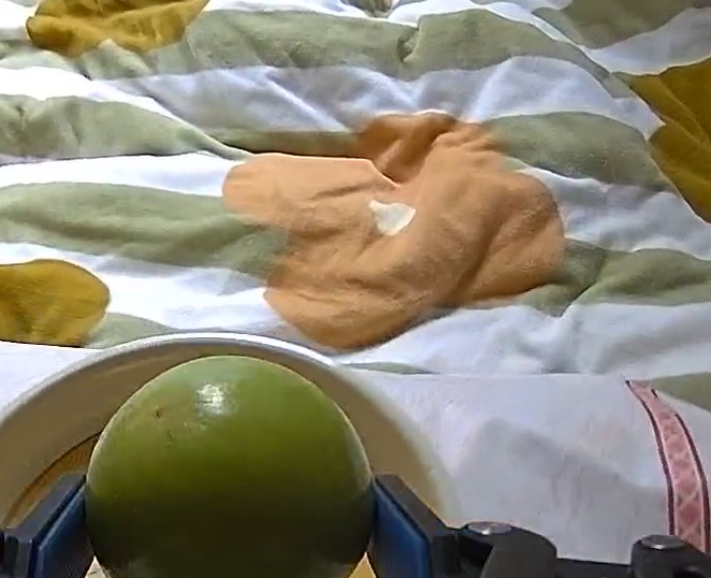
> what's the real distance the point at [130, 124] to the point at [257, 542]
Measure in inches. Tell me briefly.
That's roughly 27.8 inches.
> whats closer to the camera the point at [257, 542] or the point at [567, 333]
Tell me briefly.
The nearer one is the point at [257, 542].
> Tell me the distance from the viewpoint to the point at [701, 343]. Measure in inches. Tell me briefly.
The point at [701, 343] sits about 21.6 inches away.
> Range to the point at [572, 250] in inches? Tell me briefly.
24.9 inches, roughly.
